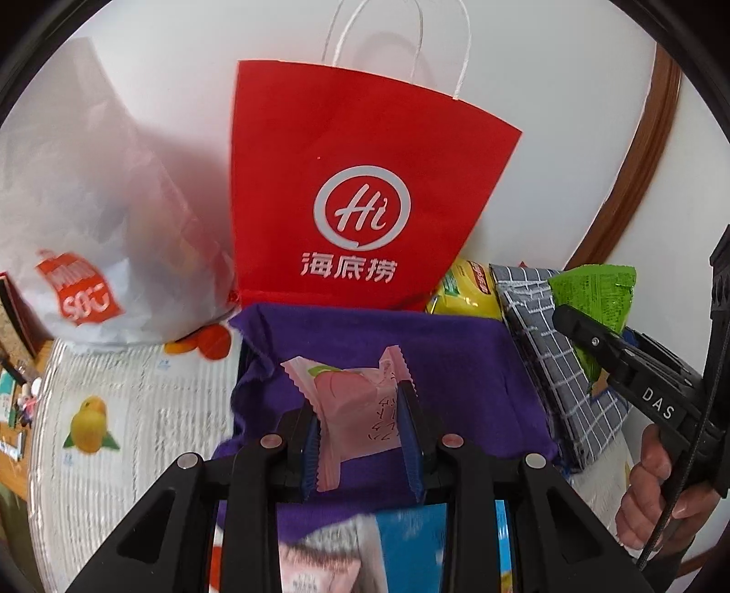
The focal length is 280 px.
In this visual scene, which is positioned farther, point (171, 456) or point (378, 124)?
point (171, 456)

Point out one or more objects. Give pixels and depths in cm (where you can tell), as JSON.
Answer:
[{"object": "red paper bag", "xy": [361, 183], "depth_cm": 20.9}, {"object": "pink snack packet", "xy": [356, 406], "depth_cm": 11.4}, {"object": "purple cloth-lined box", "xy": [466, 365], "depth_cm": 33.7}, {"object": "white plastic bag", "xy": [87, 219]}, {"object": "green packet", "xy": [598, 292], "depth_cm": 13.4}]

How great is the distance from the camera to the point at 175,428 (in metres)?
0.21

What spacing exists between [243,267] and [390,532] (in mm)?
260

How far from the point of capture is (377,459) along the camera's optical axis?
0.787 feet

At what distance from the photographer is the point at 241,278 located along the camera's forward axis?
265 mm

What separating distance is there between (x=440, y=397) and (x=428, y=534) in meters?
0.17

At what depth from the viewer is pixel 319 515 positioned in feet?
0.55

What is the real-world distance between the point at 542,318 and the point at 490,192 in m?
0.28

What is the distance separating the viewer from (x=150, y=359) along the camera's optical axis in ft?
0.80

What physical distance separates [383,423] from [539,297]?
427 mm

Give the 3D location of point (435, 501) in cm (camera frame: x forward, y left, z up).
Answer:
(6.4, -2.1, -5.1)

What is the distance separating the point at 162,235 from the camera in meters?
0.19

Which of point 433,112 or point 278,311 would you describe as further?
point 278,311

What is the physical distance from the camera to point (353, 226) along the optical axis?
24.1 centimetres

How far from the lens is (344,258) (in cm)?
26.8

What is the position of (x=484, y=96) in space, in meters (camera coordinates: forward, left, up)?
(0.253, -0.161, 0.285)

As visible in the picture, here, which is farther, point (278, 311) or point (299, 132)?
point (278, 311)
